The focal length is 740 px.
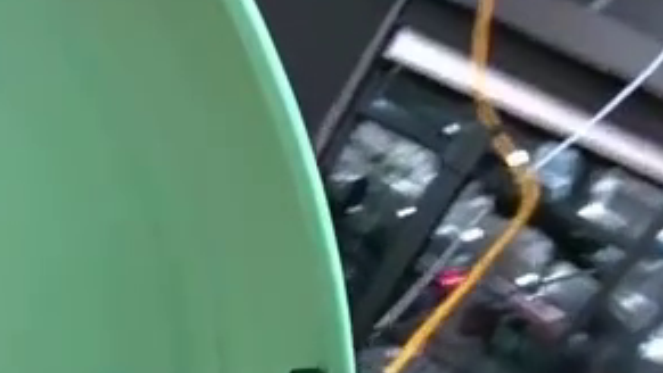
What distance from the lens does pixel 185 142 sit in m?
0.116

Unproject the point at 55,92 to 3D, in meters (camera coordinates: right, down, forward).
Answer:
(-0.047, -0.016, 0.123)

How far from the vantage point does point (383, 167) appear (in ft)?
11.688

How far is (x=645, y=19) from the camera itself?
131.25 inches

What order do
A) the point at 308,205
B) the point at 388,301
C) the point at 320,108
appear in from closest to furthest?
the point at 308,205 → the point at 388,301 → the point at 320,108

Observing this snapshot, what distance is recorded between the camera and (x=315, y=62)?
11.772 feet

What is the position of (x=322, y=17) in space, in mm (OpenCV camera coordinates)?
(-57, -795, 3626)

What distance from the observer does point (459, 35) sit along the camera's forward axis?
3548 millimetres

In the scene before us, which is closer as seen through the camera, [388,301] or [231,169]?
[231,169]

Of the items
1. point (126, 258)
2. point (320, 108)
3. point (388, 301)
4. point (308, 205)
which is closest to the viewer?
point (308, 205)

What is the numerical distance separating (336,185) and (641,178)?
4.326ft

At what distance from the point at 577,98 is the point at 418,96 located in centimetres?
69.6

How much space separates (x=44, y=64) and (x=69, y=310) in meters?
0.045

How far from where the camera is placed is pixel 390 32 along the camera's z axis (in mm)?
3604

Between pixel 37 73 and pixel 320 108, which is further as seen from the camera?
pixel 320 108

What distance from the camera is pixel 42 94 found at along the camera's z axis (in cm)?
12.4

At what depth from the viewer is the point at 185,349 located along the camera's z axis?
0.129 metres

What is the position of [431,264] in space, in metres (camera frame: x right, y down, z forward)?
(0.144, 0.118, 1.103)

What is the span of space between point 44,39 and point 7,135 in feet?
0.065

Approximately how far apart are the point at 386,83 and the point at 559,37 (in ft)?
2.555

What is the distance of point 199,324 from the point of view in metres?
0.126

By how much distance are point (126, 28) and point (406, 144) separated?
347.4 centimetres

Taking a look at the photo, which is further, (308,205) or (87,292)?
(87,292)
